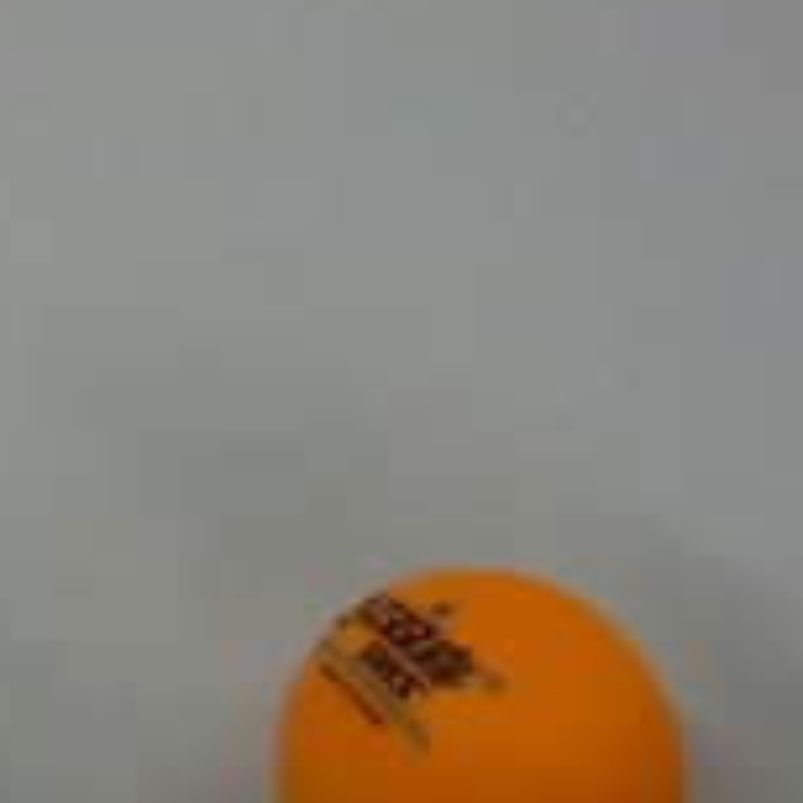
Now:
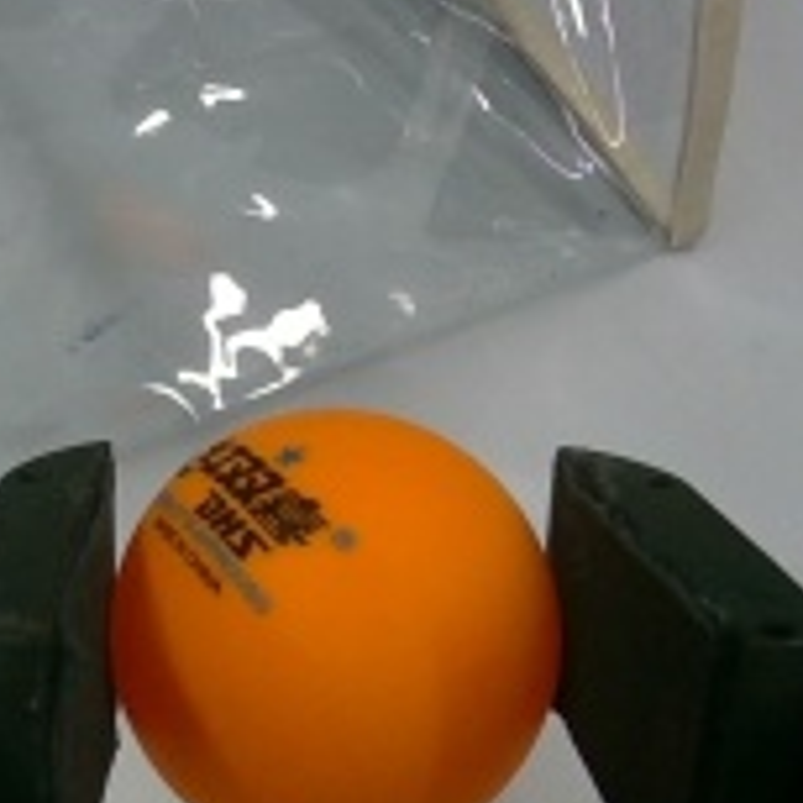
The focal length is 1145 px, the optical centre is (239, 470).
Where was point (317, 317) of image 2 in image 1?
out of view
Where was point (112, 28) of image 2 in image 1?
out of view
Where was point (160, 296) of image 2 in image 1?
out of view
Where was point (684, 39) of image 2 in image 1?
out of view
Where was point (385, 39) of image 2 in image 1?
out of view
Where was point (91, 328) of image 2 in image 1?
out of view
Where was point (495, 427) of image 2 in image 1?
out of view
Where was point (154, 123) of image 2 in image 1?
out of view
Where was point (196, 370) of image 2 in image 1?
out of view
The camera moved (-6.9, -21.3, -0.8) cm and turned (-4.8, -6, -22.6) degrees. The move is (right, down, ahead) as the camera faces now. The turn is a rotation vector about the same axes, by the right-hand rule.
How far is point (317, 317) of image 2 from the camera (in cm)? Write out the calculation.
Match in image 1: out of view, so can't triangulate
Depth ≈ 28.8 cm
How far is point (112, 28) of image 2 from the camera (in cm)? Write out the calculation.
Match in image 1: out of view, so can't triangulate
Depth ≈ 33.0 cm
